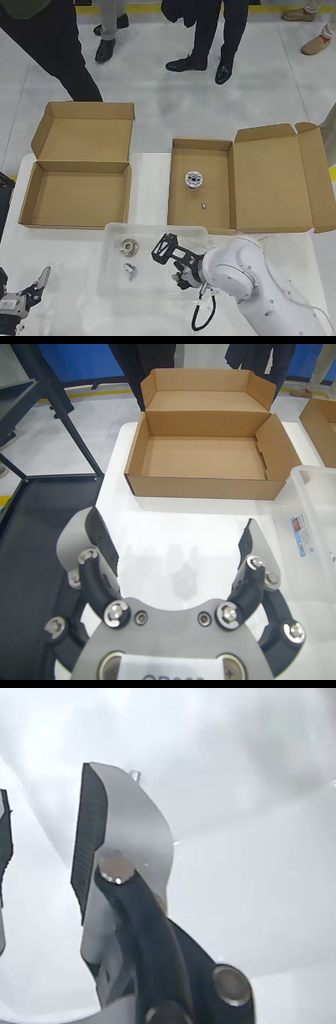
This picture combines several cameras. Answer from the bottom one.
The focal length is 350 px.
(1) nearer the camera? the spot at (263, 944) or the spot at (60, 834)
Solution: the spot at (60, 834)
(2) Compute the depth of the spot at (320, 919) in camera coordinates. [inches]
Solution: approx. 10.4 in
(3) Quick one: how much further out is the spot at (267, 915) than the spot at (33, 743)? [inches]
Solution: approx. 2.4 in
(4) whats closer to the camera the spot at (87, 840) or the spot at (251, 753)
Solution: the spot at (87, 840)
